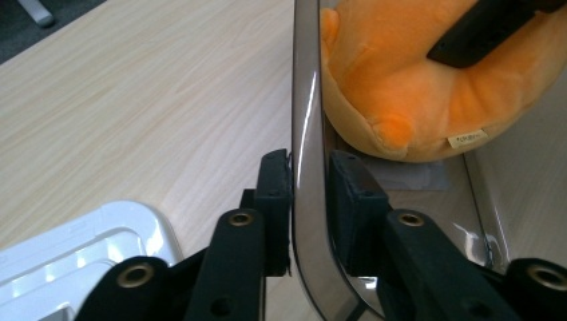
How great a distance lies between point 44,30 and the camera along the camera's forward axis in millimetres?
1269

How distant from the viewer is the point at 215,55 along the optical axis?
29.0 centimetres

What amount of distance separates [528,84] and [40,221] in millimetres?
326

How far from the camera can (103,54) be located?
29.7cm

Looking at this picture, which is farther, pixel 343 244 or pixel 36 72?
pixel 36 72

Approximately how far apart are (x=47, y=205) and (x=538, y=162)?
388mm

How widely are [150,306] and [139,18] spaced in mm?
354

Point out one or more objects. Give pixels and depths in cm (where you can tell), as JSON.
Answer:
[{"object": "lid", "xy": [80, 246], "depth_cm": 20.3}, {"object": "clear wall", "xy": [305, 100]}]

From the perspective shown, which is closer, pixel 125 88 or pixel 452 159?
pixel 452 159

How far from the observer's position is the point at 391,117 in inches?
6.00

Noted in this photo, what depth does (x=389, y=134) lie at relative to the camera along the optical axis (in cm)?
14.9

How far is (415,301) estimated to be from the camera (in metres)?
0.054

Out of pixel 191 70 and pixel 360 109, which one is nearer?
pixel 360 109

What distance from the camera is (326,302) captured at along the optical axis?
71mm

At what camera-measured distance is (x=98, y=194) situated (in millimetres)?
228

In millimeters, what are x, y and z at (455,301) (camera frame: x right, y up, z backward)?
(28, -23, -47)

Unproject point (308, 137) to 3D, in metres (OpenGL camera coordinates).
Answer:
(0.007, 0.007, -0.086)

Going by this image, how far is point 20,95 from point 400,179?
35.3 centimetres
